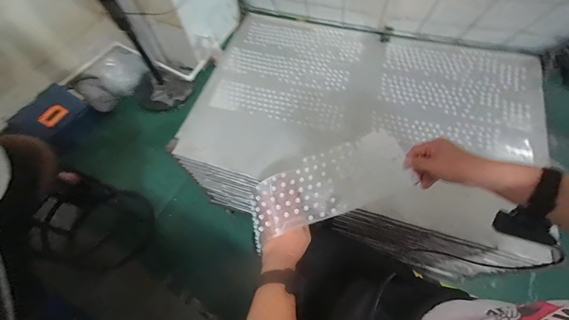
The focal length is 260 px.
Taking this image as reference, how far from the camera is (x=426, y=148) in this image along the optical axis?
45.3 cm

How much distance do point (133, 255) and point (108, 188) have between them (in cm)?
29.3

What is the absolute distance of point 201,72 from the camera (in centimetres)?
158.2

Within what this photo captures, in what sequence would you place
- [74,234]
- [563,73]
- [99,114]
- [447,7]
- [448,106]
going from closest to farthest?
[447,7], [448,106], [74,234], [563,73], [99,114]

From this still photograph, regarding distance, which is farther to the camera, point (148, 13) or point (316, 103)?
point (148, 13)

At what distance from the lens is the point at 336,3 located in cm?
77.0

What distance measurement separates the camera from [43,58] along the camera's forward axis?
1.28 m

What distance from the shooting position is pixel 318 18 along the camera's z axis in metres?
0.89

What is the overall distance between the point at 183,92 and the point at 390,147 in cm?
131.6

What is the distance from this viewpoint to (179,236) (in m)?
1.16

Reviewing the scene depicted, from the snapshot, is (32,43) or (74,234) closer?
(74,234)

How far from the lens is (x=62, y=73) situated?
1.35m

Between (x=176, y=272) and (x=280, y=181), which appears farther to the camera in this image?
(x=176, y=272)

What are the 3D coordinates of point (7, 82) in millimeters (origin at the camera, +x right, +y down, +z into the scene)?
(-1277, -358, 1187)

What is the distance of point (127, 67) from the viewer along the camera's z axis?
1451 millimetres

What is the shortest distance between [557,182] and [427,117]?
16.12 inches

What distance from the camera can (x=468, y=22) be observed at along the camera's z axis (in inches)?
27.32

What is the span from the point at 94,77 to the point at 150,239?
103.0cm

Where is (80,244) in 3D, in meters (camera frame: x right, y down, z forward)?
(-0.797, 0.331, 1.008)

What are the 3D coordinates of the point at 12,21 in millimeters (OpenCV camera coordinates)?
(-1216, -620, 1152)

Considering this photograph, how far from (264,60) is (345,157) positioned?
52.4 cm

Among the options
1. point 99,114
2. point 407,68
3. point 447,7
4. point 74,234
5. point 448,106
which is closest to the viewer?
point 447,7

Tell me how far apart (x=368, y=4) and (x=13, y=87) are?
62.44 inches
